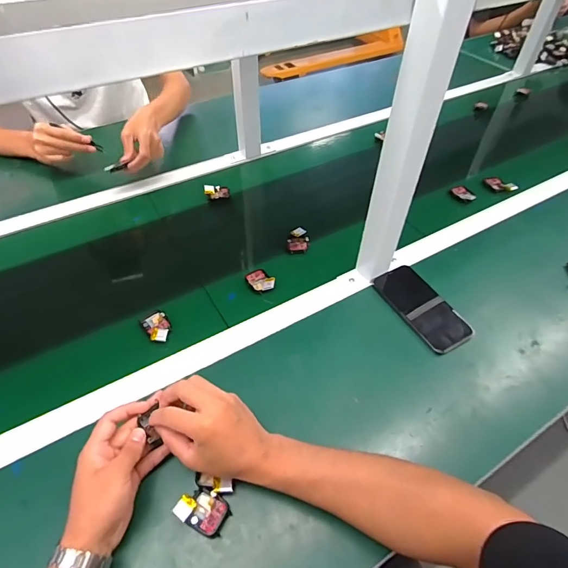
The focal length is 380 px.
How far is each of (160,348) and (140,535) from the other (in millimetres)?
226

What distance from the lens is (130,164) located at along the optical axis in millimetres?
744

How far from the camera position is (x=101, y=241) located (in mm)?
1126

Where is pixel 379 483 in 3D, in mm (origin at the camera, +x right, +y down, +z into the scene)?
(94, 195, 374)

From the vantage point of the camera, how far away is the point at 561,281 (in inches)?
24.56

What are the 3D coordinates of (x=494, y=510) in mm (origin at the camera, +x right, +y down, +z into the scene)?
(190, 204, 345)

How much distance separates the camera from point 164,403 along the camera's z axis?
41.3 cm

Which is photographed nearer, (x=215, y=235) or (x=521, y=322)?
(x=521, y=322)

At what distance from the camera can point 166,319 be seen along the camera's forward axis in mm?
575

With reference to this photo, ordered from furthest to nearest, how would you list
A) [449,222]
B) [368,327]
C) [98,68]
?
[449,222] > [368,327] > [98,68]

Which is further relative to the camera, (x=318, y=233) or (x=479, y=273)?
(x=318, y=233)

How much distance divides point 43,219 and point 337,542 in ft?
2.404

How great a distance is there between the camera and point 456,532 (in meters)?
0.341

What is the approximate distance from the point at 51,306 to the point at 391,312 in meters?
1.098

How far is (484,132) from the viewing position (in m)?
1.269

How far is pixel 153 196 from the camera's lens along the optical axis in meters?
0.835

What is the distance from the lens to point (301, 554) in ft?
1.290

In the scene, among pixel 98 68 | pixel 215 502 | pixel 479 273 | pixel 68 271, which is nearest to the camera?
pixel 98 68

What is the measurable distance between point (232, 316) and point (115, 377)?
185mm

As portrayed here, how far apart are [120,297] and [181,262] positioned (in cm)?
24.1

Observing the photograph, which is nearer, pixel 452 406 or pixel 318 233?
pixel 452 406

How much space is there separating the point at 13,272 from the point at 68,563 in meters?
1.037

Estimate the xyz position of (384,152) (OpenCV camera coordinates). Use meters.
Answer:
(0.126, -0.165, 0.481)
